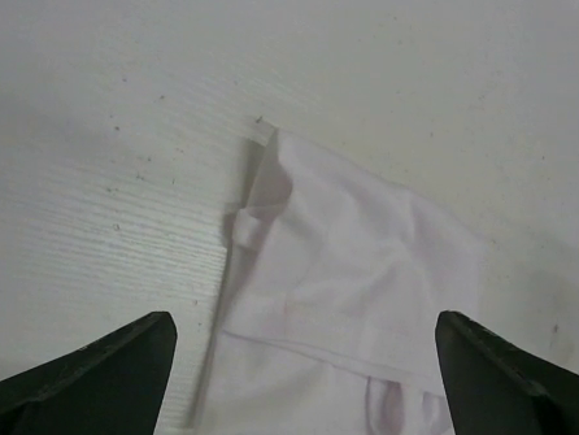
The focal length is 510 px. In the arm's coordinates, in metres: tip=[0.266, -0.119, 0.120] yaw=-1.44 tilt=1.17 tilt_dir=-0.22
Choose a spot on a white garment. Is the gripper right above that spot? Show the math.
White garment: pixel (347, 266)
Going straight down, the gripper lands at: (159, 334)
Error right in the image ~ 0.112 m
Error up in the image ~ 0.042 m
Image right, in the arm's axes = (cos(yaw), sin(yaw)) = (cos(-1.44), sin(-1.44)) = (0.130, -0.991)
Image up, in the arm's axes = (-sin(yaw), cos(yaw)) = (0.991, 0.130)
Move = error right * image right + error up * image up = 0.112 * (0.130, -0.991) + 0.042 * (0.991, 0.130) = (0.056, -0.106) m
Goal = tip + move = (0.266, -0.119) + (0.056, -0.106) = (0.322, -0.225) m
Distance to move = sqrt(0.056**2 + (-0.106)**2) = 0.120 m
Lined up (within 0.02 m)? 0.120 >= 0.02, so no
